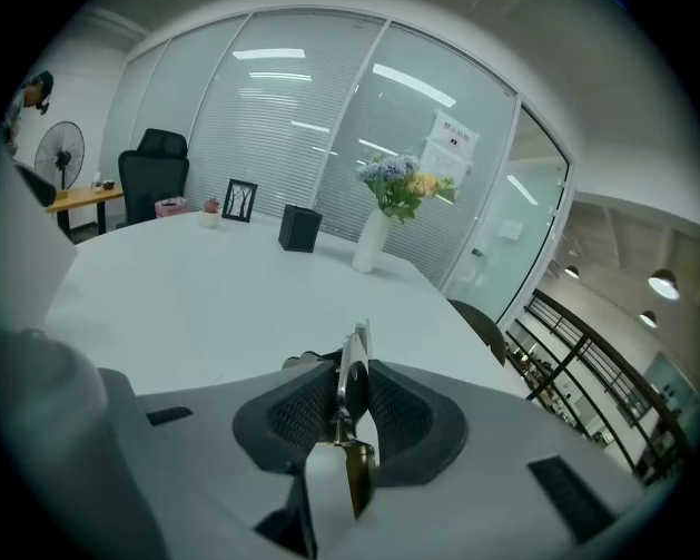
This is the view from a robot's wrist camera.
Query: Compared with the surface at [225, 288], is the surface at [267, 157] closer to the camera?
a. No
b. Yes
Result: a
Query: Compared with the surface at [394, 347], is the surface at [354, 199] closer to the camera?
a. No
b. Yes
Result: a
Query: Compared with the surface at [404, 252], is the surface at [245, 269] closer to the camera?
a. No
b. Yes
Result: b
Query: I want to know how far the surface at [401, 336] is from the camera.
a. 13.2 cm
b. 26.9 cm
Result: b
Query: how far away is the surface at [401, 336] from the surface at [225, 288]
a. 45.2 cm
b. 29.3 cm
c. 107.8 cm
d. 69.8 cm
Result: b
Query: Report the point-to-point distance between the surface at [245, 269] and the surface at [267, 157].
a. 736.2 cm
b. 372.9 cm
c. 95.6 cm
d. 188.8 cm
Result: c
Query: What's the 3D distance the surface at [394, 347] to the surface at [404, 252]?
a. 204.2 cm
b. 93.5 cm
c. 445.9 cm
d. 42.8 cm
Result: b
